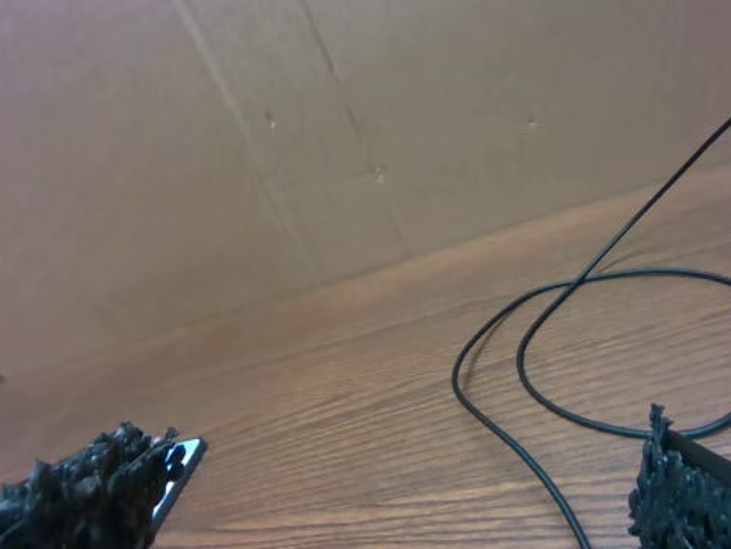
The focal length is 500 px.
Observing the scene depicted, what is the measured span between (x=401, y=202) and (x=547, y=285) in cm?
23.8

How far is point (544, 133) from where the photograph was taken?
55.3cm

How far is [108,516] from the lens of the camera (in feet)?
0.27

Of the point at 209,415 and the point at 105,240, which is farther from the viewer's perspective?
the point at 105,240

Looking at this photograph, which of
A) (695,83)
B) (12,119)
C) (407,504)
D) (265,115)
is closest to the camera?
(407,504)

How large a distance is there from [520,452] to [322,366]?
0.25m

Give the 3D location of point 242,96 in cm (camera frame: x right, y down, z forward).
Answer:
(-14.8, -21.6, 61.5)

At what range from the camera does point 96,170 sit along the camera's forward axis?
0.71 m

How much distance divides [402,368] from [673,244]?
27.1cm

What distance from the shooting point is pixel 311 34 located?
564mm

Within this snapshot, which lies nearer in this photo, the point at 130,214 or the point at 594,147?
the point at 594,147

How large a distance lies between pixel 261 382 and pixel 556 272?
0.33m

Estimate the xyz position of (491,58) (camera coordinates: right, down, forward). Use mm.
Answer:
(139, -237, 532)

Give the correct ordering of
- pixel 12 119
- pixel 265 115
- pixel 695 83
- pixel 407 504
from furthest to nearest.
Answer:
pixel 12 119 → pixel 265 115 → pixel 695 83 → pixel 407 504

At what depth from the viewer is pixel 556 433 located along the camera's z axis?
310 millimetres

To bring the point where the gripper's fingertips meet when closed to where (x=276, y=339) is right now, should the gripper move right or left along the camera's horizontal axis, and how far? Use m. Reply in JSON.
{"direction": "left", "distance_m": 0.116}

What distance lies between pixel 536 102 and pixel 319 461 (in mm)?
435

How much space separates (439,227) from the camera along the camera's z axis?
2.083 feet

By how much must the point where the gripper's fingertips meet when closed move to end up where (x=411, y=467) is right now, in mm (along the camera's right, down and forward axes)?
(25, 99, 247)

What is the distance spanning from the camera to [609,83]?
0.51 meters

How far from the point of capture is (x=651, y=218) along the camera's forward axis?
481mm

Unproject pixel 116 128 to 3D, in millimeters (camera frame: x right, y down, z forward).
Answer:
(-325, -191, 674)

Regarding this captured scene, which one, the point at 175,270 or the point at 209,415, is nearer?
the point at 209,415

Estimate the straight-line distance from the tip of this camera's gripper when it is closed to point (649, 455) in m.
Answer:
0.05

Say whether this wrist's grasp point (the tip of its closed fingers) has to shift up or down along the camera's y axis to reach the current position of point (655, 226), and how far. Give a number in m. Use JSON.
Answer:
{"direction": "up", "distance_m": 0.082}

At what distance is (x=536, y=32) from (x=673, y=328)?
0.34 meters

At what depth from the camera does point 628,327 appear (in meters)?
0.36
